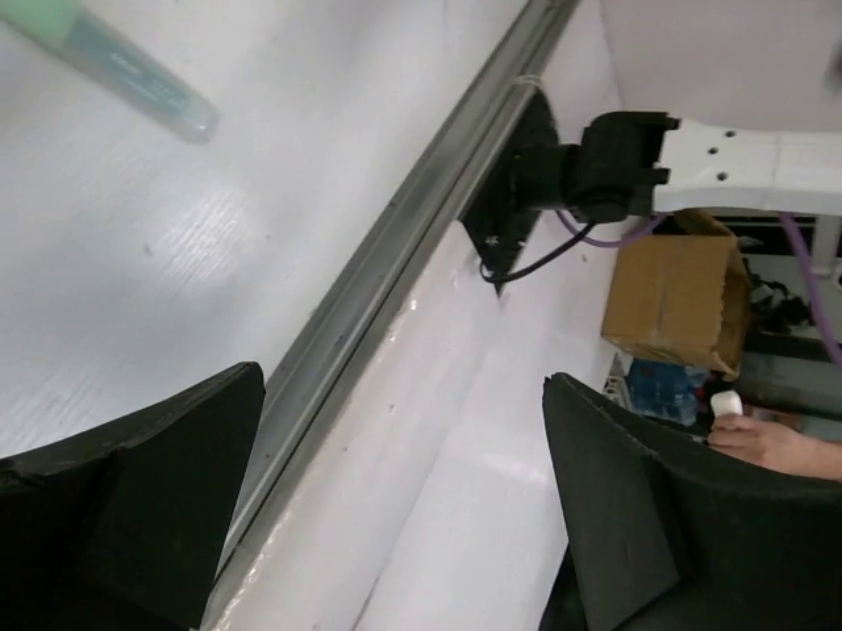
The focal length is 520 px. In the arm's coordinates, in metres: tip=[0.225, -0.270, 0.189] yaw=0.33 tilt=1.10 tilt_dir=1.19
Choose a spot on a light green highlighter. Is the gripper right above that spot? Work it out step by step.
Light green highlighter: pixel (59, 25)
Going straight down, the gripper lands at: (134, 321)
Error right in the image ≈ -0.027 m
Error up in the image ≈ 0.127 m
Image right, in the arm's axes = (cos(yaw), sin(yaw)) = (cos(0.33), sin(0.33)) = (0.946, 0.324)
Image up, in the arm's axes = (-sin(yaw), cos(yaw)) = (-0.324, 0.946)
Move = error right × image right + error up × image up = -0.027 × (0.946, 0.324) + 0.127 × (-0.324, 0.946) = (-0.067, 0.111) m
Goal = tip + move = (0.225, -0.270) + (-0.067, 0.111) = (0.158, -0.159) m
Length of the move = √((-0.067)² + 0.111²) = 0.130 m
Lined up (within 0.02 m)? 0.130 ≥ 0.02, so no
